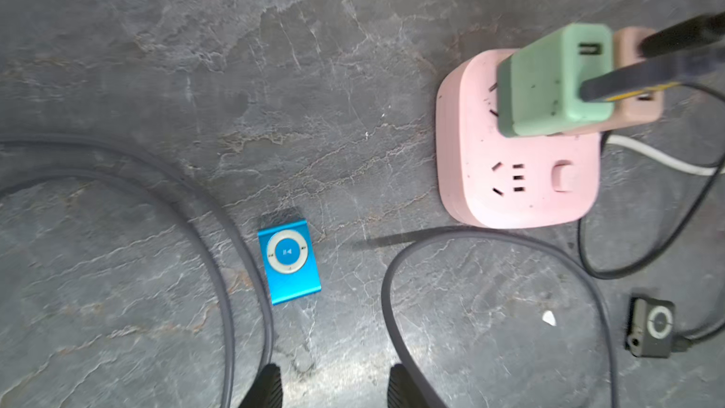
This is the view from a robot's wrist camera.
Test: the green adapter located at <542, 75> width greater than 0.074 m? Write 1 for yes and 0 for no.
0
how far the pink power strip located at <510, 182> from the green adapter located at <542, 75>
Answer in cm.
5.6 cm
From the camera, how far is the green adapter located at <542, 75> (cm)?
14.9 cm
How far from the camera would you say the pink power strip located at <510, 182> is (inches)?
7.2 in
